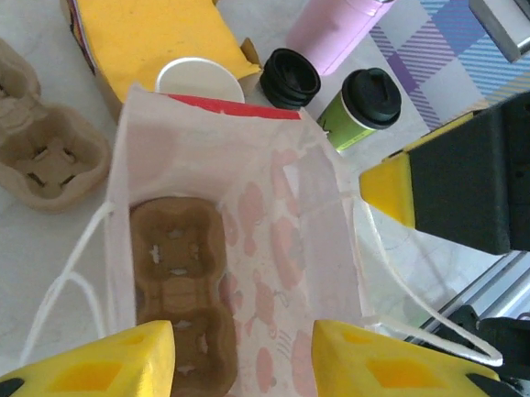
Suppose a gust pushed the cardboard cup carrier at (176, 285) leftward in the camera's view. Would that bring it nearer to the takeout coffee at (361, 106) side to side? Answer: No
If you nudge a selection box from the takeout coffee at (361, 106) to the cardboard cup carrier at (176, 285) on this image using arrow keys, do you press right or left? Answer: Left
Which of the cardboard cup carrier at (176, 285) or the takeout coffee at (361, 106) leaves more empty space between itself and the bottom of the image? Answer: The takeout coffee
